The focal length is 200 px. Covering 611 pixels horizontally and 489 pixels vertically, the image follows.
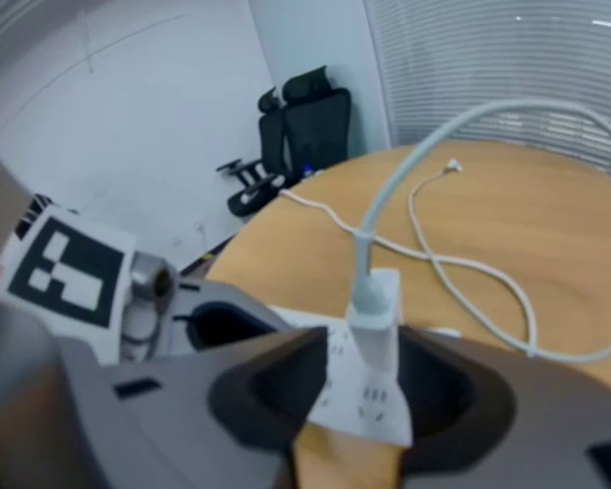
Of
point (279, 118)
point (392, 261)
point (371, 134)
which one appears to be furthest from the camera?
point (279, 118)

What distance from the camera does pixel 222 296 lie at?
0.155 m

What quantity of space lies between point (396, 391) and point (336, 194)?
0.400 m

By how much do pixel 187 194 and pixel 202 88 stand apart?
0.892 m

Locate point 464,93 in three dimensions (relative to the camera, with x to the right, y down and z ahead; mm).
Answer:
(507, -520, 426)

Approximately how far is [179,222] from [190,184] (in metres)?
0.358

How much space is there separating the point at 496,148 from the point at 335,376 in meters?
0.734

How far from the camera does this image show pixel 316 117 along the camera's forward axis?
100.1cm

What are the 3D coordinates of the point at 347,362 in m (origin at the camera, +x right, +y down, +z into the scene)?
(0.029, 0.095, 0.146)

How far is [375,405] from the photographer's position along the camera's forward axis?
11.5cm

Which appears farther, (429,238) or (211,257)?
(211,257)

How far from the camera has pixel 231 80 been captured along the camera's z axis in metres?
1.411

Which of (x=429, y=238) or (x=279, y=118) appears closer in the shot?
(x=429, y=238)

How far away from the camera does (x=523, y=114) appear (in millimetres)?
295

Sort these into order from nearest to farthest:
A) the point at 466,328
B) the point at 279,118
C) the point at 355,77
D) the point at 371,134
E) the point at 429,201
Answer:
1. the point at 466,328
2. the point at 429,201
3. the point at 355,77
4. the point at 371,134
5. the point at 279,118

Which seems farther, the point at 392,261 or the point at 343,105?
the point at 343,105

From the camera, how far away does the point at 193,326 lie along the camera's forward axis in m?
0.136

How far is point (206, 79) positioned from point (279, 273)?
1898 mm

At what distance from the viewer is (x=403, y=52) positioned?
0.507 m

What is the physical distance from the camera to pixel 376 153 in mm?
619

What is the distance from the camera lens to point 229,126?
1.596 metres

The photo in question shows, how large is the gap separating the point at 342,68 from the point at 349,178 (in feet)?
2.578

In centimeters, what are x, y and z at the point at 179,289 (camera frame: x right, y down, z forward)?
(-9.3, 3.3, 14.3)
